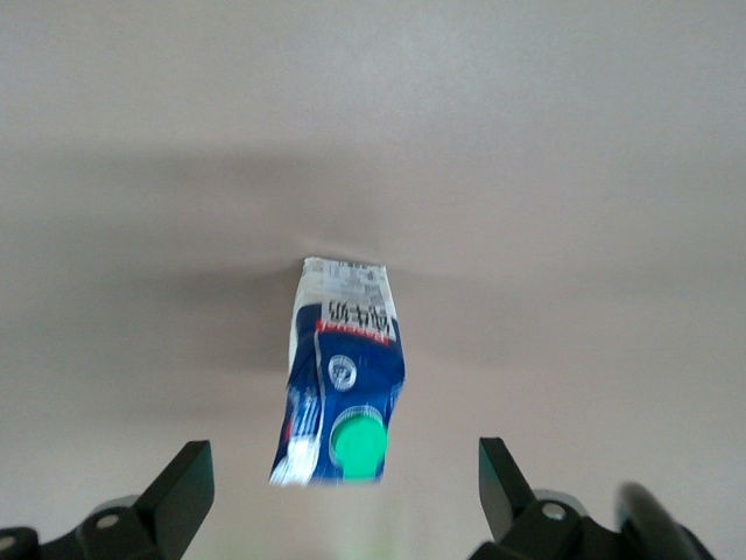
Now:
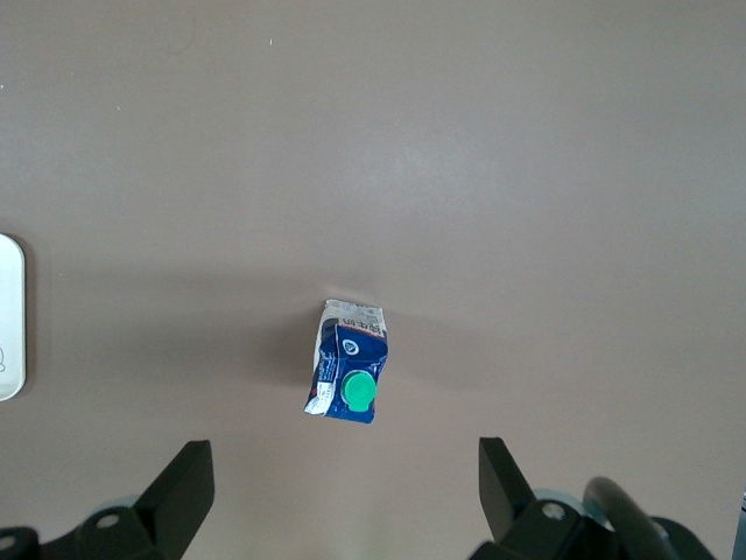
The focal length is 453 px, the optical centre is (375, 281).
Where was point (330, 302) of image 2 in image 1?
[310, 263]
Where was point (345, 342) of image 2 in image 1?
[333, 364]
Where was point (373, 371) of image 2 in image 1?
[382, 408]
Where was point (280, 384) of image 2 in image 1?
[248, 371]
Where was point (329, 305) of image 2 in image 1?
[308, 268]
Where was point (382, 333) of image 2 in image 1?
[392, 327]
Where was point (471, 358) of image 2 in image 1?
[507, 328]
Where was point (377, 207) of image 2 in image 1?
[375, 114]
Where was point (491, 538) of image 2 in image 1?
on the gripper
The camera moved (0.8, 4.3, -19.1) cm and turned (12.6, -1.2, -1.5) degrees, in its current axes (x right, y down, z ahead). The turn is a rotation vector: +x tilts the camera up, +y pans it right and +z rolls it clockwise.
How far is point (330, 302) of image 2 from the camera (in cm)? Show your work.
Match in image 1: (310, 263)
Lens distortion: small
Without the rotation = (310, 263) rotated by (-12.6, 1.2, 1.5) degrees = (318, 362)
Shift in y = 362 - 302 = 60 px
Pixels from centre = 362 - 281 = 81 px
Depth = (focal length * move down - pixels from centre * move ahead) / shift = (453 * 4.3 - 81 * (-19.1)) / 60 = (1947.9 - (-1547.1)) / 60 = 3495 / 60 = 58.2 cm
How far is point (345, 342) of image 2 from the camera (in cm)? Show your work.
Match in image 1: (333, 364)
Lens distortion: small
Without the rotation = (333, 364) rotated by (-12.6, 1.2, 1.5) degrees = (336, 472)
Shift in y = 472 - 342 = 130 px
Pixels from centre = 472 - 281 = 191 px
Depth = (focal length * move down - pixels from centre * move ahead) / shift = (453 * 4.3 - 191 * (-19.1)) / 130 = (1947.9 - (-3648.1)) / 130 = 5596 / 130 = 43.0 cm
